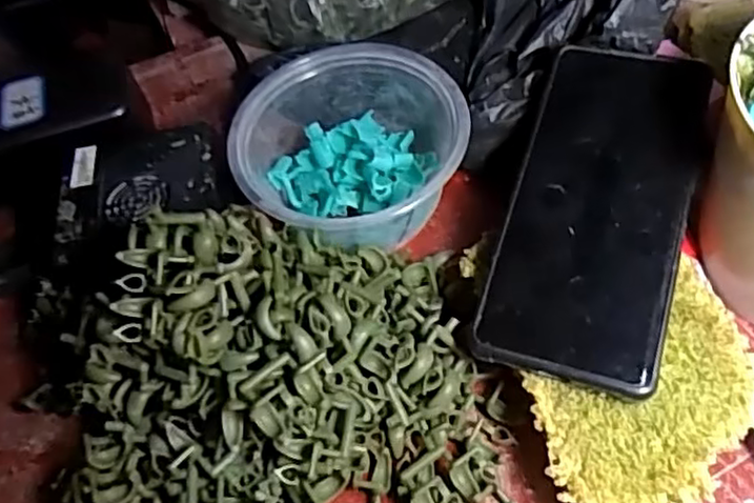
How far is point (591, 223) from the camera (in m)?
0.303
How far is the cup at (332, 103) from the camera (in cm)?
35.5
